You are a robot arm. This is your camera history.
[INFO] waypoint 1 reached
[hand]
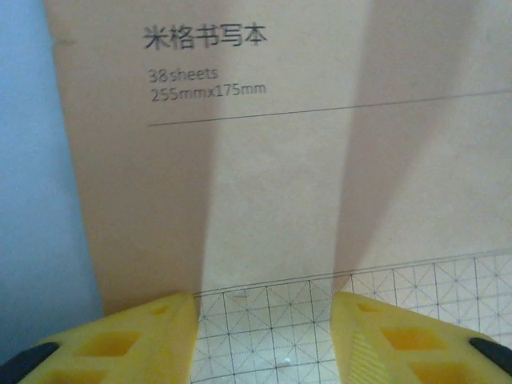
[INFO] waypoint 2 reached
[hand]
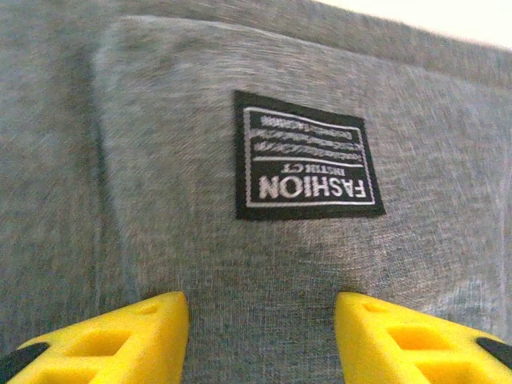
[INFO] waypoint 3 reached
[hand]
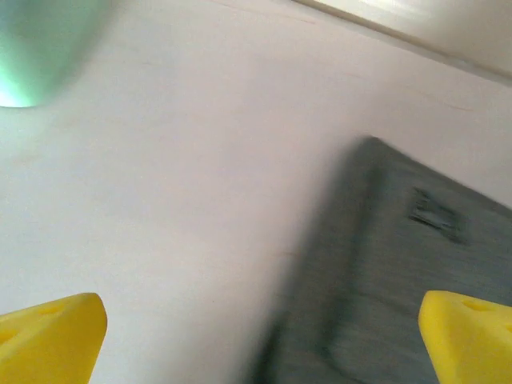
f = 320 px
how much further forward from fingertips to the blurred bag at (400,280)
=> 4.8 in
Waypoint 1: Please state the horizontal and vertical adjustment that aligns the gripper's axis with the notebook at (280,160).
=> right: 0.2 in, then up: 1.6 in
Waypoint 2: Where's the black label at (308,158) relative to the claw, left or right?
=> right
